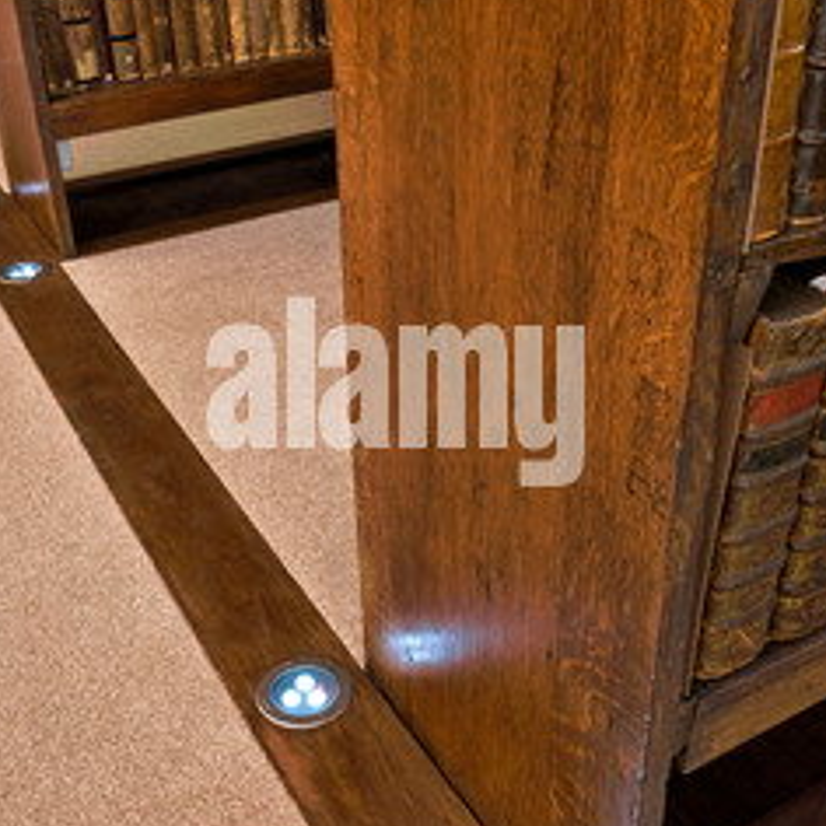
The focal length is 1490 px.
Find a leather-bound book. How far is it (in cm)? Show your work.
Location: (768, 470)
Endpoints: (722, 677), (806, 285)
Size in pixels = sqrt((806 - 722)^2 + (677 - 285)^2) = 401 px
True size: about 33.7 cm
Distance = focal length * true size / size in pixels = 1490 * 33.7 / 401 = 125.2 cm
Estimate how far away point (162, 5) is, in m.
2.765
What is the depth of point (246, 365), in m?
2.454
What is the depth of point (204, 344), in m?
2.519
